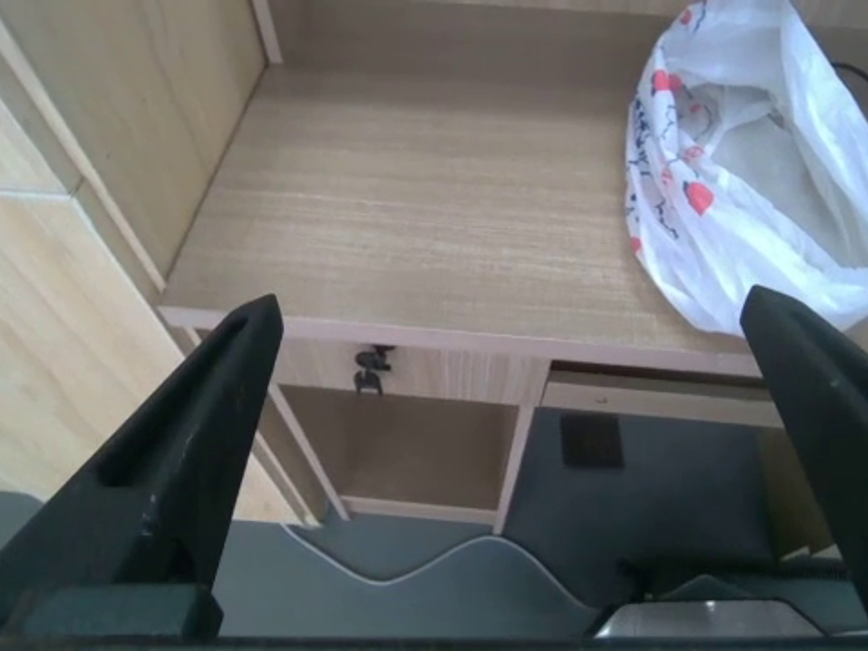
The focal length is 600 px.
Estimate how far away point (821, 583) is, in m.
1.035
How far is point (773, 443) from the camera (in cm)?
109.0
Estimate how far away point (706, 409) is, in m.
0.572
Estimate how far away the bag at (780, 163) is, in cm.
48.1
